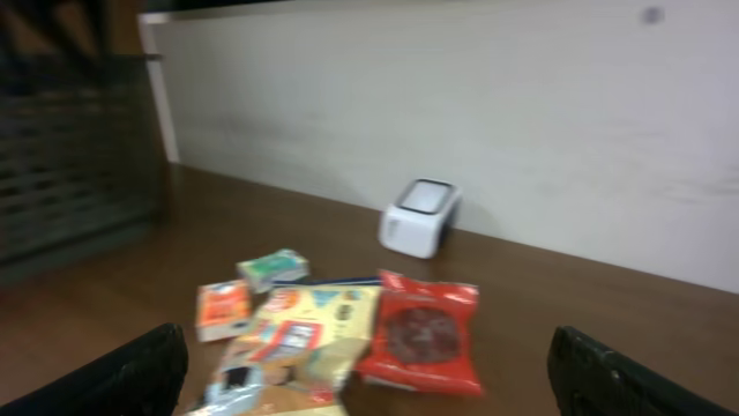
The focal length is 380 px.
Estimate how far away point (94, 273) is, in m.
0.51
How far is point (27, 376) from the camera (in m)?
0.34
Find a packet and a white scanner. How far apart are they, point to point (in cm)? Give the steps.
Packet: pixel (283, 370), depth ≈ 28.4 cm
White scanner: pixel (417, 220), depth ≈ 55.8 cm
Difference in the image plane ≈ 17.4 cm
Depth difference = 55.8 − 28.4 = 27.4 cm
Distance = √(difference in the image plane² + depth difference²) = √(17.4² + 27.4²) = 32.5 cm
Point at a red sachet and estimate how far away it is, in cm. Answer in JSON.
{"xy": [417, 359], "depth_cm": 33.5}
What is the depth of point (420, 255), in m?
0.56
